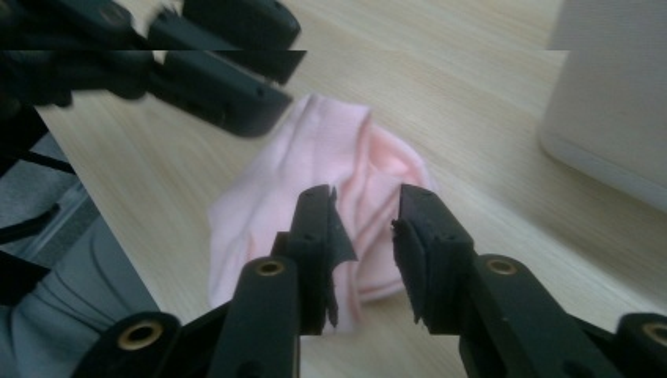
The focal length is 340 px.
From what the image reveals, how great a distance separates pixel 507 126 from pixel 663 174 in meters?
0.06

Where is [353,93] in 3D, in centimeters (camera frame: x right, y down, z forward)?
(1.1, -5.2, 18.9)

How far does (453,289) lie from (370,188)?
67mm

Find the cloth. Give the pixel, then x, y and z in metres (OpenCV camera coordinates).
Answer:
(268, 196), at (-0.026, 0.003, 0.140)

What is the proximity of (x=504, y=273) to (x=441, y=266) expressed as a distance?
0.01m

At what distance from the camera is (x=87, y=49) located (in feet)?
0.28

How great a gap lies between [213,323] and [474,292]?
0.162 feet

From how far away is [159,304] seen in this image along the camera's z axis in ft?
0.59

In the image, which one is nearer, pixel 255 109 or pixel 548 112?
pixel 255 109

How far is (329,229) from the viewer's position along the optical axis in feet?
0.26

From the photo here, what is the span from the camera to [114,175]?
0.23m

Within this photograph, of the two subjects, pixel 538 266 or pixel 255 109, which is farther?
pixel 538 266

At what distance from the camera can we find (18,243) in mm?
1169

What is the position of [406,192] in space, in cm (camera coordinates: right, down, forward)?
(2.0, 0.1, 9.4)

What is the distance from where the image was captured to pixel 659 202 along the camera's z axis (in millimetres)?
122

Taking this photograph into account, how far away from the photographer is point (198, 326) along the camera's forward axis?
59 millimetres

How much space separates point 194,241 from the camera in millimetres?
189

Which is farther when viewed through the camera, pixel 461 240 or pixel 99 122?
pixel 99 122
